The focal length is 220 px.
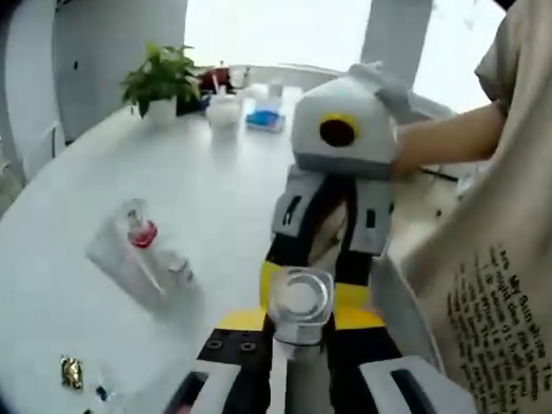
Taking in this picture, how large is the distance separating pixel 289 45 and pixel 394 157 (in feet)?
7.125

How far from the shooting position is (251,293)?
13.41 inches

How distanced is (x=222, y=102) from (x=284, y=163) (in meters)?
0.298

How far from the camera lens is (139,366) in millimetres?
219

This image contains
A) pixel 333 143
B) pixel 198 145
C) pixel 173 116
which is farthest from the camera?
pixel 173 116

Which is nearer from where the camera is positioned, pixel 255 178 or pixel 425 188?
pixel 255 178

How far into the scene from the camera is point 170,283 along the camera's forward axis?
12.34 inches

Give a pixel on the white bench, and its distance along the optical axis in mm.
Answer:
[217, 196], 515 mm

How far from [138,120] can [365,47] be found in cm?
194.5

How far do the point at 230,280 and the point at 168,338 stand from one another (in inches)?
5.76

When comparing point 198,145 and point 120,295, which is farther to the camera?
point 198,145

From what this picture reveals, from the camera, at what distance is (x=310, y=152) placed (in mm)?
151

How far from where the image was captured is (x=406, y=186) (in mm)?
2015

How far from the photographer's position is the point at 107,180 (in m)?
0.540

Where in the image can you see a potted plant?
[162, 80]

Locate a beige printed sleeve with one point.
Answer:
[523, 270]

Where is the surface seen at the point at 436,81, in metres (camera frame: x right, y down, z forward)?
(1.637, -1.334, 1.588)

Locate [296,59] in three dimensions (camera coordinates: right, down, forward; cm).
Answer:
(17.2, -142.0, 179.7)

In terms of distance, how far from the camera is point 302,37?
1.631m

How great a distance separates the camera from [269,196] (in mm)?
529

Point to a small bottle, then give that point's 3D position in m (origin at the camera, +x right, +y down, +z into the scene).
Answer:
[300,307], at (0.010, 0.043, 0.089)
